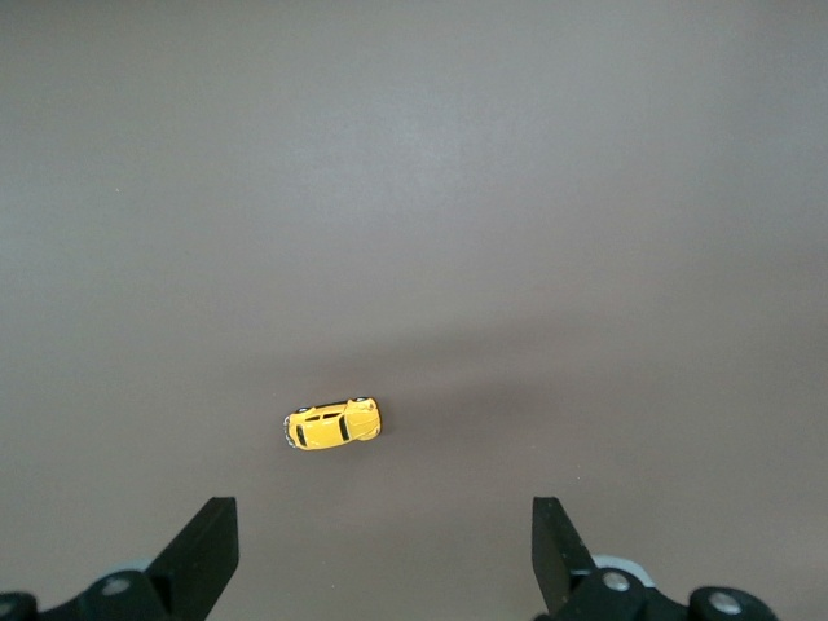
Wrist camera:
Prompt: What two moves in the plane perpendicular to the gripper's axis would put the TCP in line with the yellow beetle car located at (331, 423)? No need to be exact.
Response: 9 cm left, then 9 cm down

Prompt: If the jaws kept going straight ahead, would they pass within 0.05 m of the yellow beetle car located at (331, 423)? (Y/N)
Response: N

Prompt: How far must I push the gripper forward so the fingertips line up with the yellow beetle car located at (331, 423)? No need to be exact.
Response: 39 cm

